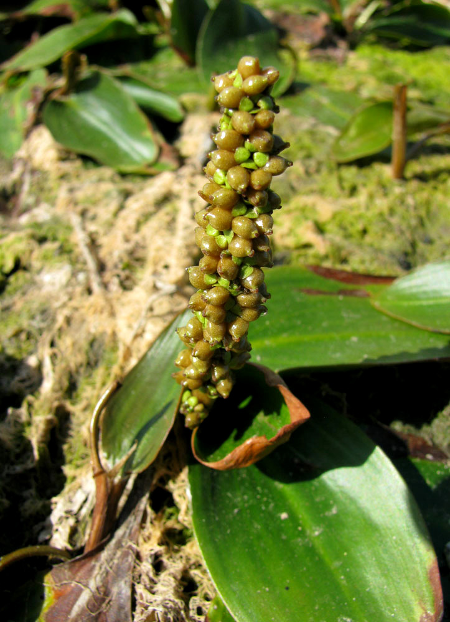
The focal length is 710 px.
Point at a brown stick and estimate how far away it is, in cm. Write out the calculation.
Pixel: (399, 131)
Opposite edges: (397, 178), (401, 84)
Span in the image = sqrt((401 - 397)^2 + (178 - 84)^2) = 94 px
Real span ≈ 1.7 cm
Distance from the camera = focal length * real span / span in the image = 710 * 1.7 / 94 = 12.8 cm
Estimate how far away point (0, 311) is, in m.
0.116
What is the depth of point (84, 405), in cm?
10.4
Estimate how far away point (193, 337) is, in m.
0.079
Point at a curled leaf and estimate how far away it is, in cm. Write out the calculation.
Pixel: (248, 421)
Opposite edges: (201, 462), (287, 387)
Span in the image = sqrt((287 - 201)^2 + (462 - 387)^2) = 114 px
Real span ≈ 1.4 cm
Distance from the camera = focal length * real span / span in the image = 710 * 1.4 / 114 = 8.7 cm
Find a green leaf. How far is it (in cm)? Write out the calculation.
Pixel: (144, 405)
Opposite edges: (122, 472), (188, 309)
Span in the image = sqrt((188 - 122)^2 + (472 - 309)^2) = 176 px
Real span ≈ 2.3 cm
Distance from the camera = focal length * real span / span in the image = 710 * 2.3 / 176 = 9.3 cm
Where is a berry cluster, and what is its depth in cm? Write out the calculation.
Pixel: (231, 237)
Opposite edges: (193, 427), (258, 61)
Span in the image = sqrt((258 - 193)^2 + (427 - 61)^2) = 372 px
Real span ≈ 3.7 cm
Distance from the camera = focal length * real span / span in the image = 710 * 3.7 / 372 = 7.1 cm
